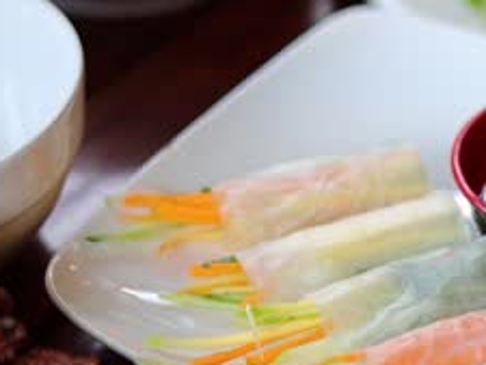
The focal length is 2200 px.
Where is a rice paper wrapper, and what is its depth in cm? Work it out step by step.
Position in the image: (353, 247)
Edges: (249, 277), (461, 214)
Size in the image = sqrt((461 - 249)^2 + (277 - 214)^2) = 221 px
True size ≈ 6.8 cm
Depth = focal length * true size / size in the image = 2200 * 6.8 / 221 = 67.7 cm
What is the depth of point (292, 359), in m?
0.636
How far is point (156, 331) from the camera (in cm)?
66.2
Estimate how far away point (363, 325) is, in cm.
64.5
